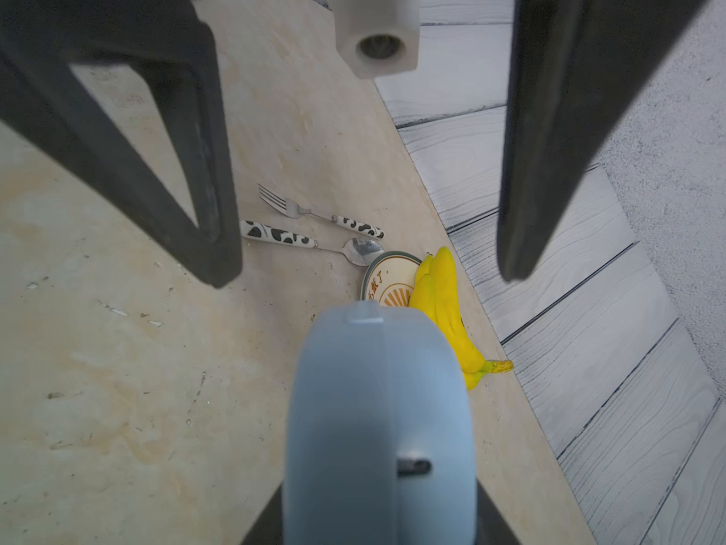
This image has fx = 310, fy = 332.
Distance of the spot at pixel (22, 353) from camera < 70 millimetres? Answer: no
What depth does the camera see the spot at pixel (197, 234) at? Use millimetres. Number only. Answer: 88
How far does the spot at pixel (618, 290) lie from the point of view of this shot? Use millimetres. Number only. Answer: 466
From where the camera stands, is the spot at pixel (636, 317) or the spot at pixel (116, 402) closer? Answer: spot at pixel (116, 402)
